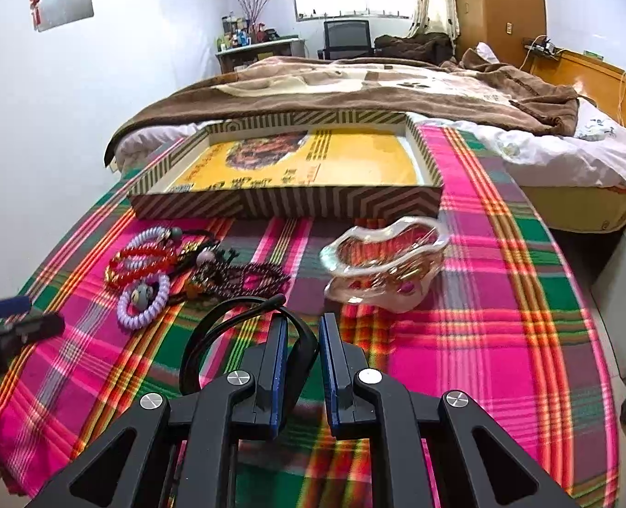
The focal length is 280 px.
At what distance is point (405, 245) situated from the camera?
17.9 centimetres

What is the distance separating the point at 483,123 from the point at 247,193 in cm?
71.3

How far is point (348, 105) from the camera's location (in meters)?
0.690

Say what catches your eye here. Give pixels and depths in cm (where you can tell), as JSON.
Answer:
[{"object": "lilac coil bracelet", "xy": [143, 306]}, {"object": "thin black band", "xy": [210, 333]}, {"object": "striped tray", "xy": [284, 204], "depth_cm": 24.7}, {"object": "wavy glass dish", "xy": [388, 264]}, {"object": "bright plaid cloth", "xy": [487, 356], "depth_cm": 14.0}, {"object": "dark beaded string", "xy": [243, 280]}]

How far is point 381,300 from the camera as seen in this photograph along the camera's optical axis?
6.56 inches

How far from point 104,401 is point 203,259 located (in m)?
0.134

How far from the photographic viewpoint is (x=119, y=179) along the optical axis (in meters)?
1.328

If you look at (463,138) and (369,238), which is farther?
(463,138)

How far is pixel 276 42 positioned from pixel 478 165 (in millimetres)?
2471

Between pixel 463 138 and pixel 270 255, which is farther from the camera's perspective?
pixel 463 138

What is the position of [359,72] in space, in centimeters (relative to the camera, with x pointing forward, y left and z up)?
(107.6, -21.9, 81.4)

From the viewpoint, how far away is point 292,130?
1.378 feet

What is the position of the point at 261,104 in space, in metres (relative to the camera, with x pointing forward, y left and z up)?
(0.762, 0.153, 0.451)

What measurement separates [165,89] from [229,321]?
2.106 meters

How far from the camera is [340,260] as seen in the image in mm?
165

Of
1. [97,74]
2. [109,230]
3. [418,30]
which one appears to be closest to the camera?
[109,230]

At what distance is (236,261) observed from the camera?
0.732 ft

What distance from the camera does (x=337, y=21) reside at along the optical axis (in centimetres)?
199.4
